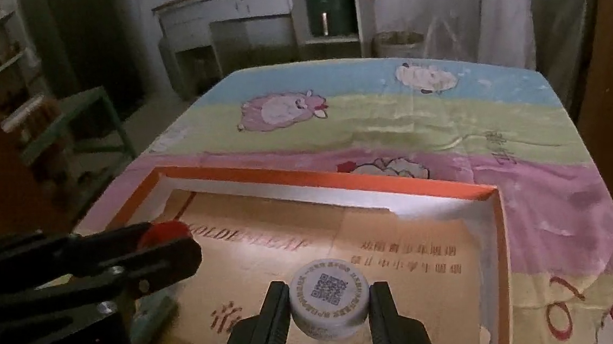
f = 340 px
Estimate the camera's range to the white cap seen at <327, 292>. I'd say 11.5 cm.
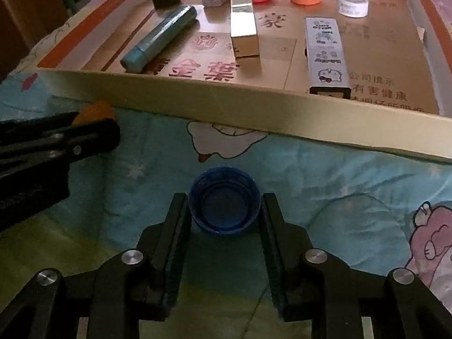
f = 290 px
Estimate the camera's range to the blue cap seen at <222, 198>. I'd say 11.8 cm.
